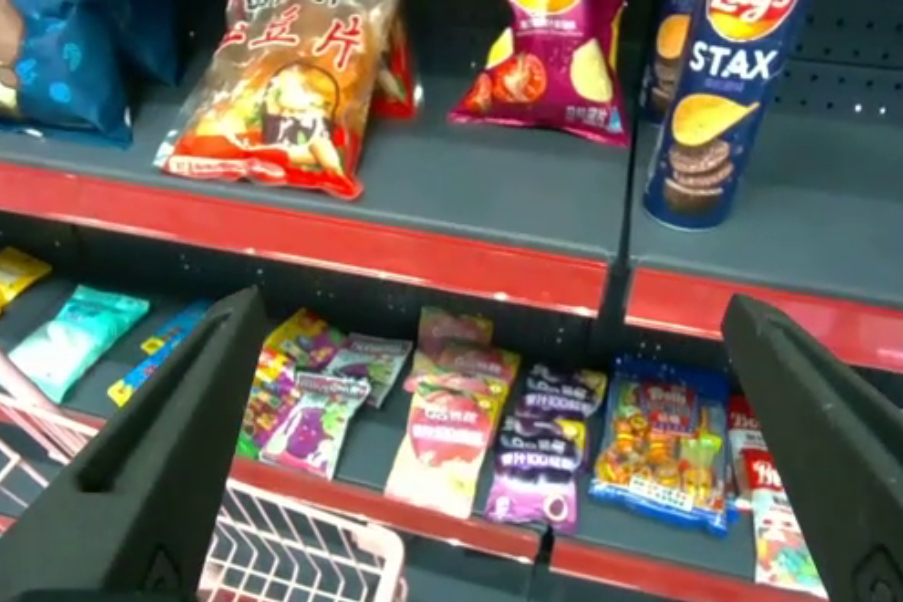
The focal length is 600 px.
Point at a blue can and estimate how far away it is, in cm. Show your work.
Position in the image: (743, 30)
Opposite edges: (676, 96), (761, 119)
Span in the image = √((761 − 676)² + (119 − 96)²) = 88 px
Actual span ≈ 5.7 cm
Depth = focal length × actual span ÷ span in the image = 600 × 5.7 ÷ 88 = 38.9 cm
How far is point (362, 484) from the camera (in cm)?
74.7
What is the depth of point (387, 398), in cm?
84.3
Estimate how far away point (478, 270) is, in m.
0.44
